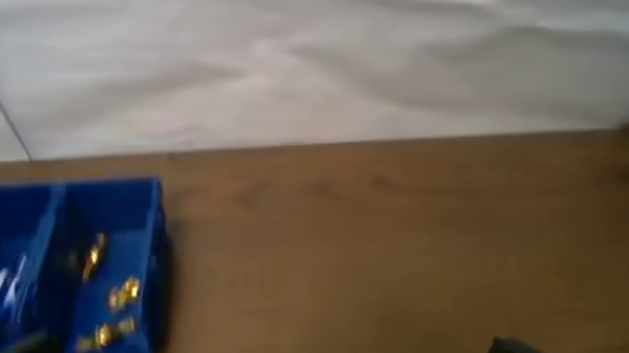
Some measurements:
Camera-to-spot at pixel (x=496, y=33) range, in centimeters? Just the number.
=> 54.1
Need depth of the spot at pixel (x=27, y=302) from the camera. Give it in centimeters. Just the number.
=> 34.6
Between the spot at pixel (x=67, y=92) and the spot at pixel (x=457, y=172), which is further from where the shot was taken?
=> spot at pixel (x=457, y=172)
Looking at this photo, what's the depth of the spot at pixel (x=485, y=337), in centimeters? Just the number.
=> 43.6
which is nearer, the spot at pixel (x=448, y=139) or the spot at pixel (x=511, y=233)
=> spot at pixel (x=511, y=233)
